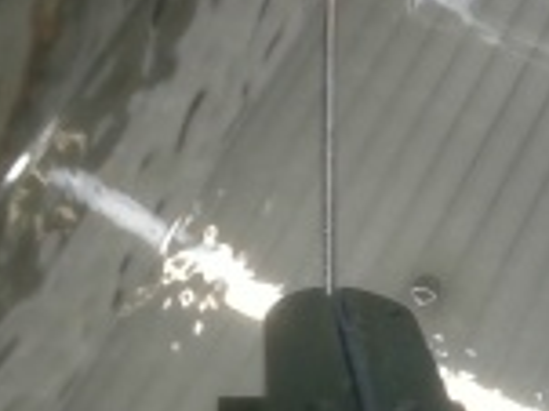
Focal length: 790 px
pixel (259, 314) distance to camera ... 8.7 in
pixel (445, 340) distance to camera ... 8.3 in
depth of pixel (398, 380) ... 3.5 in
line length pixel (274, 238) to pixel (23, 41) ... 3.4 in
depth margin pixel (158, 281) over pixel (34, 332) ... 1.5 in
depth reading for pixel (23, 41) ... 7.5 in
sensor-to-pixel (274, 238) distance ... 9.1 in
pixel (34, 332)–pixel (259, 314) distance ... 2.5 in
